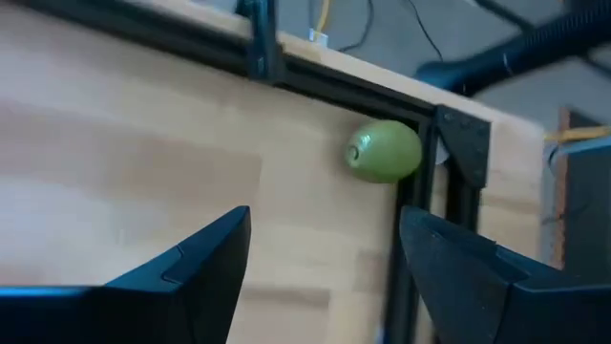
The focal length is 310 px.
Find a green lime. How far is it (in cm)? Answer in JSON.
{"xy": [385, 146], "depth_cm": 22.4}
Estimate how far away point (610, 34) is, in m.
0.781
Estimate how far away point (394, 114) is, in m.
0.263
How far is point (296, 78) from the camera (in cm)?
22.9
